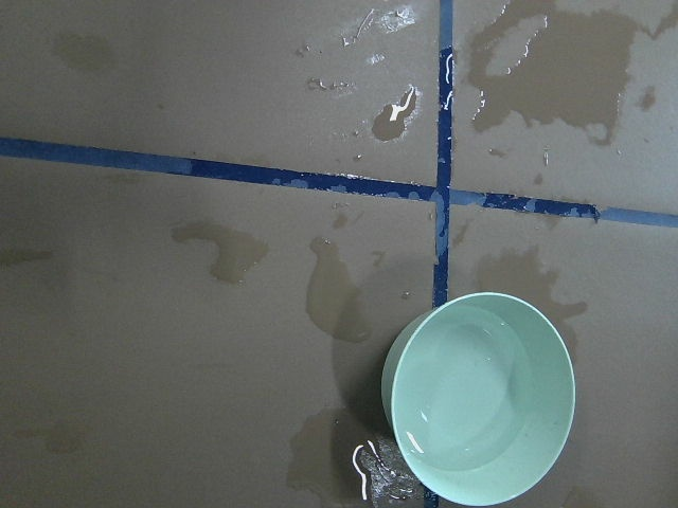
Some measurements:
The range from the camera to the surface at [498, 369] is 32.1 cm.
Measured in 3D, the distance from the surface at [94, 487] to the surface at [301, 122] is 23.4 cm.
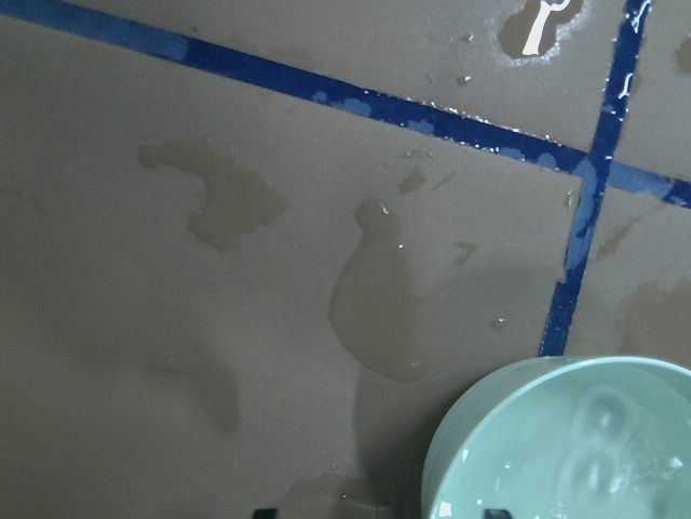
The range from the camera to the surface at [360, 97] is 18.1 cm.
Measured in 3D, the distance from the surface at [444, 424] to the surface at [233, 462] is 7.8 cm.
